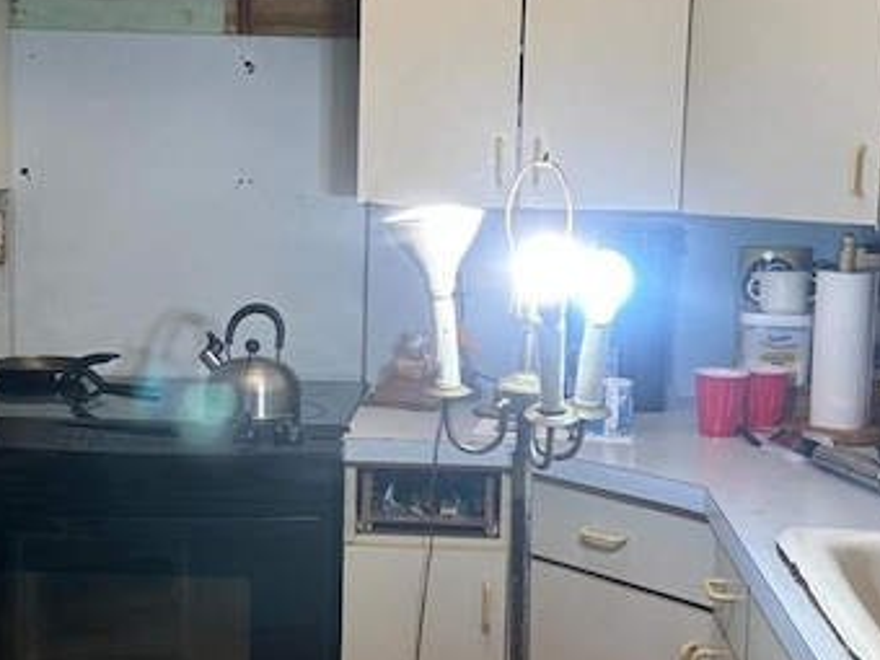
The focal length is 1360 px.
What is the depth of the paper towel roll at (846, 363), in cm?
247.5
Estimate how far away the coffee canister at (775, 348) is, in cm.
258.4
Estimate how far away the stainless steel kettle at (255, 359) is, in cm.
252.7
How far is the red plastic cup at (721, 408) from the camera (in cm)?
249.4
